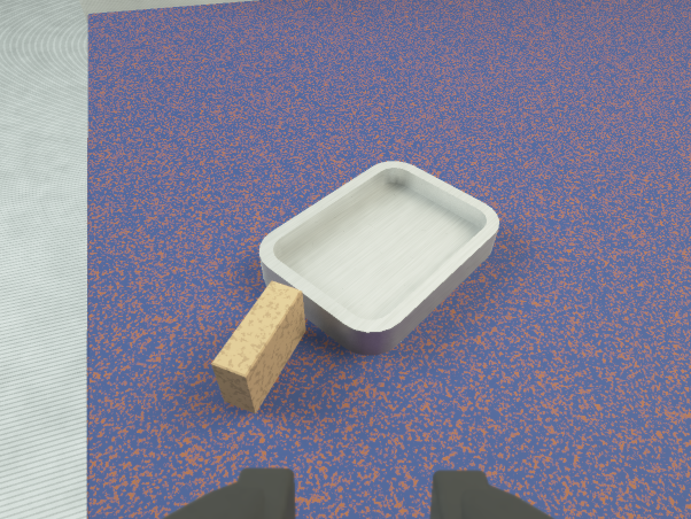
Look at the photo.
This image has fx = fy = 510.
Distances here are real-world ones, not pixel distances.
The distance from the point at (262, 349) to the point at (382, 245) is 4.8 inches.
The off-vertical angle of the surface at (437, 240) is 90 degrees.
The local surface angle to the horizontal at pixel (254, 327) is 0 degrees.
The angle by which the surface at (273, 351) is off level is 90 degrees.
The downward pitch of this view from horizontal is 46 degrees.
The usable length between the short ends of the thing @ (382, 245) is 4.8 inches.
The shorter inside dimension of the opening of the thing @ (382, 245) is 3.4 inches.
